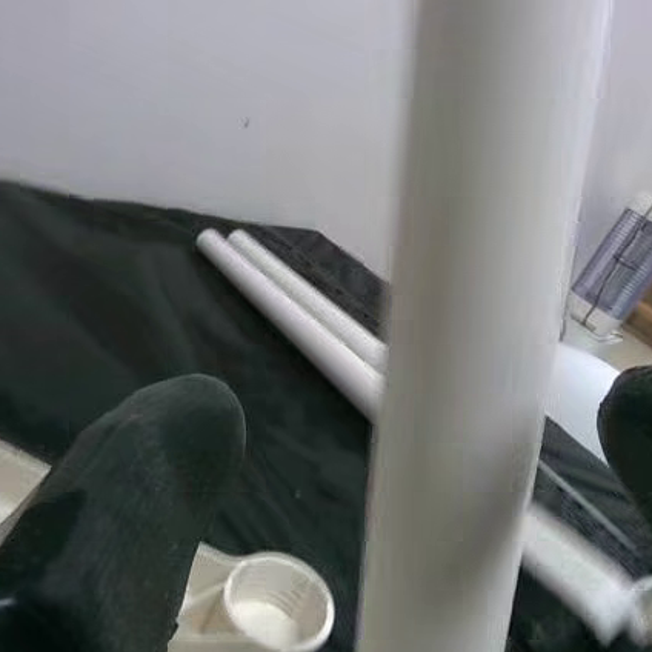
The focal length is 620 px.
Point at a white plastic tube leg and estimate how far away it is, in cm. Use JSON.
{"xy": [506, 68], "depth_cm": 8.1}
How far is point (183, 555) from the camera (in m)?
0.08
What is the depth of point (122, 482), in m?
0.07
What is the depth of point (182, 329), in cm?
50.5
